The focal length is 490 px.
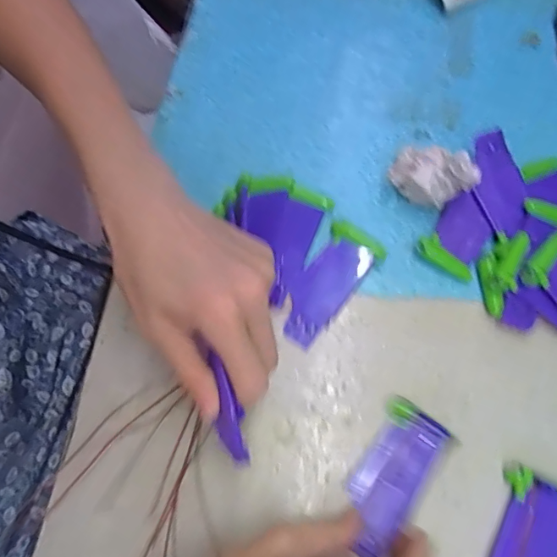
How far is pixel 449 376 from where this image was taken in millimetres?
313

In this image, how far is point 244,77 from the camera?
402 millimetres

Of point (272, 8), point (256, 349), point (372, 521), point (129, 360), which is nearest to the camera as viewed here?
point (256, 349)

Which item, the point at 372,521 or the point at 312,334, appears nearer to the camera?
the point at 372,521

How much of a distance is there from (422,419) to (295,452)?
8.2cm

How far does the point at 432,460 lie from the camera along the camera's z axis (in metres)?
0.295

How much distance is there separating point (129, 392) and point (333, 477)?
0.139 metres

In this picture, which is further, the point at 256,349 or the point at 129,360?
the point at 129,360

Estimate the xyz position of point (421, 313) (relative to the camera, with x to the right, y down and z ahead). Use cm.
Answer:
(9.7, 2.4, 33.0)

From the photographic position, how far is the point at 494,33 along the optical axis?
411 millimetres

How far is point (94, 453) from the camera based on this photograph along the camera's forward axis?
0.988ft

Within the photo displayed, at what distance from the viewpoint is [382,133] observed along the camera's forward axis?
1.256ft

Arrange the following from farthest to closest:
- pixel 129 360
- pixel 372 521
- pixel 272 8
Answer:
pixel 272 8 > pixel 129 360 > pixel 372 521

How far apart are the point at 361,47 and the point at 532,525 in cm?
37.1

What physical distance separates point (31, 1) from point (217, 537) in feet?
1.154

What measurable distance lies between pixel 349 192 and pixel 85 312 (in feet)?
0.859

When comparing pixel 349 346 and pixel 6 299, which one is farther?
pixel 6 299

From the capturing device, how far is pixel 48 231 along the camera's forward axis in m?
0.500

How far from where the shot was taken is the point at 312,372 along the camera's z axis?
32.0 cm

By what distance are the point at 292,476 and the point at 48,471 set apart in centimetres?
26.2

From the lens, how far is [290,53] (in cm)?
41.2

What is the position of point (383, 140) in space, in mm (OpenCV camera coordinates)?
(81, -108, 381)

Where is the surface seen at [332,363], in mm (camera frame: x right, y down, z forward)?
(35, 56, 321)
